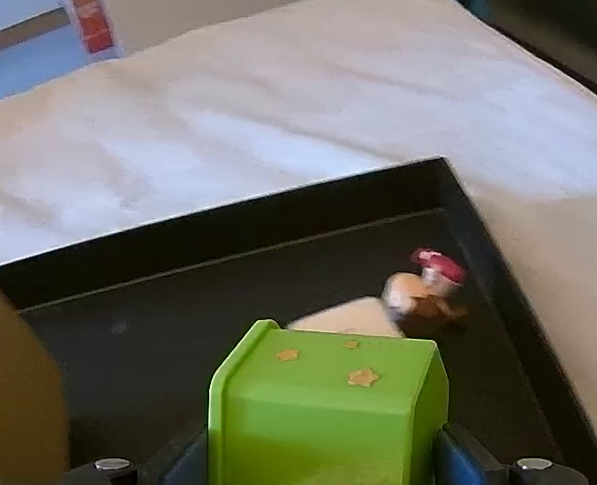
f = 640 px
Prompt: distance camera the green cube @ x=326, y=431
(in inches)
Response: 4.6 inches

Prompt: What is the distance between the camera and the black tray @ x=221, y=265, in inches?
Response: 12.9 inches

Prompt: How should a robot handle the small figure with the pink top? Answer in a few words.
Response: grip it gently around its body

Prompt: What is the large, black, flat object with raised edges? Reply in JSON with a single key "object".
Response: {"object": "tray"}

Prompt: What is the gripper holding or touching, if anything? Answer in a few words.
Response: a green block-like object with stars

